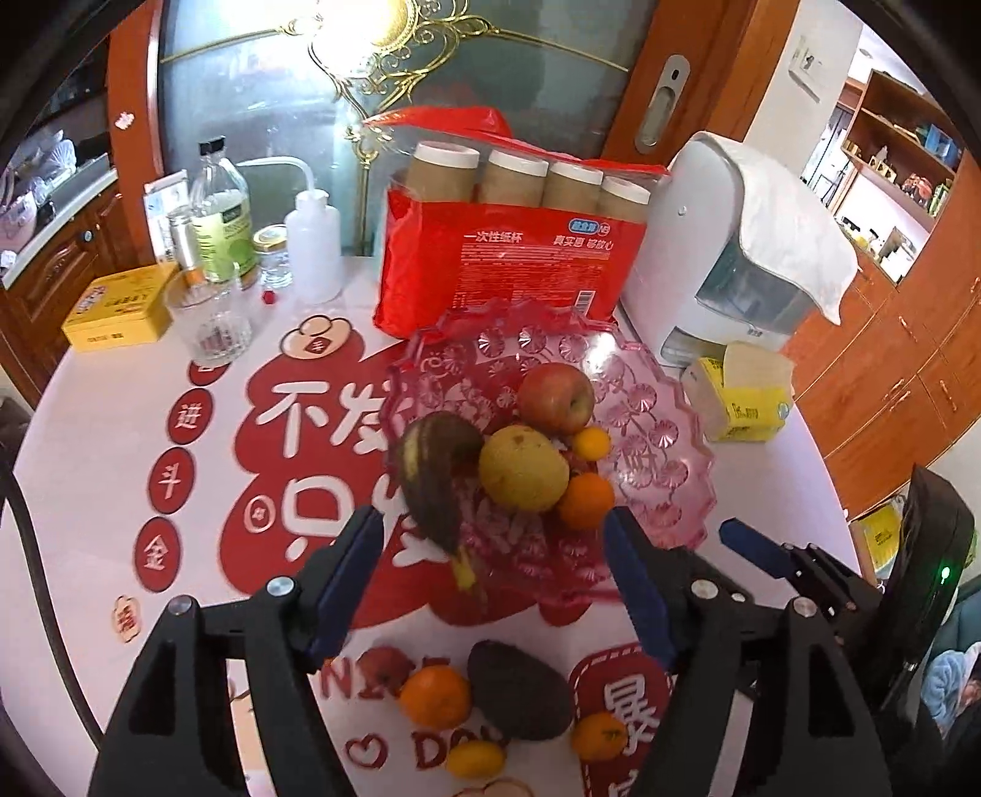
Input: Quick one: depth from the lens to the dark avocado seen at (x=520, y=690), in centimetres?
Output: 17.7
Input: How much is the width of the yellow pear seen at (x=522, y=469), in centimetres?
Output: 6.3
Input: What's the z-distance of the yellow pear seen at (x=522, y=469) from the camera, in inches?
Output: 9.5
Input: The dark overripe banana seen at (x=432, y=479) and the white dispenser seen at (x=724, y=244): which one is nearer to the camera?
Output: dark overripe banana
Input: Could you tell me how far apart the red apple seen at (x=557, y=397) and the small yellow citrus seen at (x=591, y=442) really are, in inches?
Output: 2.1
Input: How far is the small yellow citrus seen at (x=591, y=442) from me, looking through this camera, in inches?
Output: 12.5
